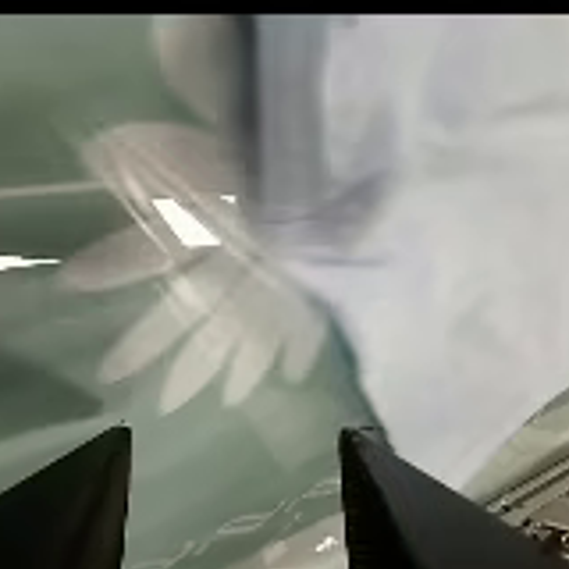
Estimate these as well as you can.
Say which is more distant from the camera: the spot at pixel [12, 261] or the spot at pixel [282, 211].
The spot at pixel [282, 211]

Say the depth of the spot at pixel [314, 336].
20.6 centimetres

Judging from the image, how far is the spot at pixel [318, 549] from the spot at pixel [12, 261]?
18.6 centimetres

Quick one: depth of the spot at pixel [318, 549]?
28.7 centimetres

How much distance lies between the spot at pixel [282, 211] and the spot at pixel [12, 215], point to point?
5.9 centimetres

distance camera the spot at pixel [254, 200]
16.4 centimetres

How far is the spot at pixel [12, 215] from me, looking through this camera?
13.1 centimetres

